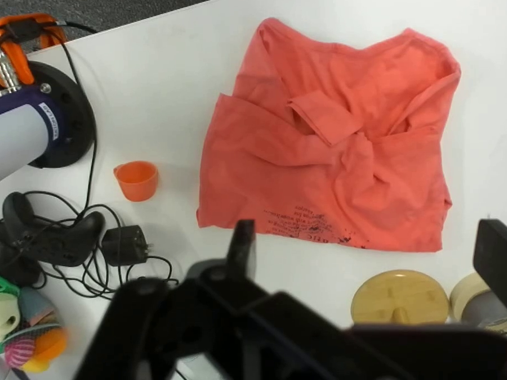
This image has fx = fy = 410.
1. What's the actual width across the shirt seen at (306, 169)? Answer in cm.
about 32.5 centimeters
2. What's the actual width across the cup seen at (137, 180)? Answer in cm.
about 5.6 centimeters
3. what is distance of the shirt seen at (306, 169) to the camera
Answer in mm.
about 598 millimeters
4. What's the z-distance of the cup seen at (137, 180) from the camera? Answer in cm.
about 61.8 centimeters
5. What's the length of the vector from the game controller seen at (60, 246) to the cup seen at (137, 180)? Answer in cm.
about 17.2 centimeters
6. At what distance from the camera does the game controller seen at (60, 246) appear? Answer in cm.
about 64.7 centimeters
